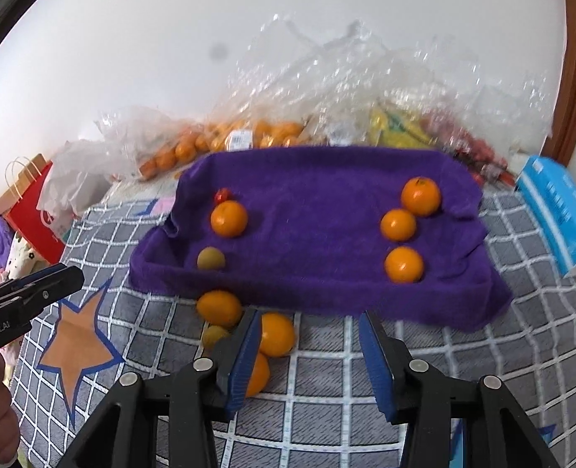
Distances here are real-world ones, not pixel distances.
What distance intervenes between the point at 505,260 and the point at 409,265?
0.133 metres

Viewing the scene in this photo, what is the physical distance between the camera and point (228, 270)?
9.92 inches

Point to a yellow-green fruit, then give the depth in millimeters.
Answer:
(211, 258), 240 millimeters

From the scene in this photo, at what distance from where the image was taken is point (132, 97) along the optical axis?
1.434ft

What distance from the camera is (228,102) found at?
381 mm

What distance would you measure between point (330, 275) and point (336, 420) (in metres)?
0.127

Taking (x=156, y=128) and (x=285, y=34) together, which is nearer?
(x=285, y=34)

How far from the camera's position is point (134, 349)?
204 millimetres

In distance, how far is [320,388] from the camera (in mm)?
167

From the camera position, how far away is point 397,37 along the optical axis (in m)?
0.303

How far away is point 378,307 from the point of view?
0.615 ft

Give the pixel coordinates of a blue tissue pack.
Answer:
(562, 221)

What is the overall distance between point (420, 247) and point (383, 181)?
0.110 m

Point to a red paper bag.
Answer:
(33,212)

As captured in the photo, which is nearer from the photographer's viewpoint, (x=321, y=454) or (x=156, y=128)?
(x=321, y=454)

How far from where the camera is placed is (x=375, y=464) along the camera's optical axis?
116mm

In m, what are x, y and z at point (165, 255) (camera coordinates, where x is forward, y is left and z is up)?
(0.256, 0.133, -0.021)

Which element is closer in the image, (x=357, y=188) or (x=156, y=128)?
(x=357, y=188)

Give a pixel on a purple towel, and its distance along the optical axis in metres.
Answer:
(326, 216), 0.281 metres

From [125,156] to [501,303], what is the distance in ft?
1.637

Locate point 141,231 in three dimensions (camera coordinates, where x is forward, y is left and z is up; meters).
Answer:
(0.327, 0.210, 0.007)
